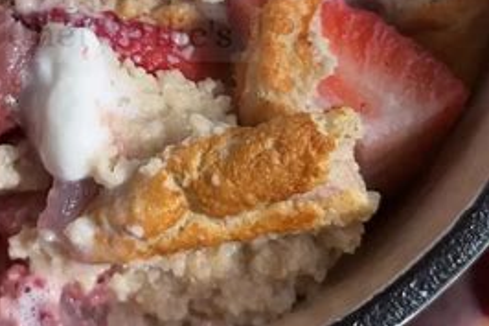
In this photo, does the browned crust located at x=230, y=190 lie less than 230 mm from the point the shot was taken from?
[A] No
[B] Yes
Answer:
A
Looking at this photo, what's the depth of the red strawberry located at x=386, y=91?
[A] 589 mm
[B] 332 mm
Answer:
B
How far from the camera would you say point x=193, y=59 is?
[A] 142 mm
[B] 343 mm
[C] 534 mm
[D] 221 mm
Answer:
B
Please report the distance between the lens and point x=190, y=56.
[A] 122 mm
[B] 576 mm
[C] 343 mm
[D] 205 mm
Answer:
C
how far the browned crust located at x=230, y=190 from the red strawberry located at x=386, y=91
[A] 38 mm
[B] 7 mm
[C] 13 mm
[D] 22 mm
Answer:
A
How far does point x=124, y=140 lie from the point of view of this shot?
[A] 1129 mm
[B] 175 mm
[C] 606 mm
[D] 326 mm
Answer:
D
